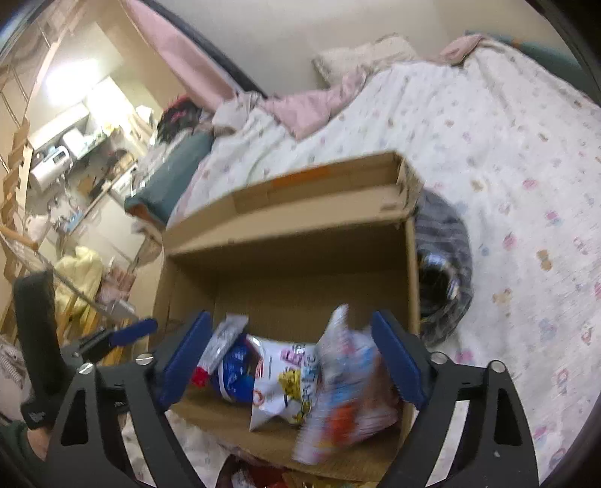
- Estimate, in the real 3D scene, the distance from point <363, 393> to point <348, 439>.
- 0.039 m
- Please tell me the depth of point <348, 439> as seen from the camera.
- 0.122 m
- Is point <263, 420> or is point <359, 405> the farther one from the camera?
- point <263, 420>
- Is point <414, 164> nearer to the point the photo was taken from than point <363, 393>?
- no
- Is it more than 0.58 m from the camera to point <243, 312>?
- no
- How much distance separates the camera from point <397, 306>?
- 0.214 m
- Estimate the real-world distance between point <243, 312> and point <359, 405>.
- 0.210 m
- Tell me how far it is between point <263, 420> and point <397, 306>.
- 0.170 m
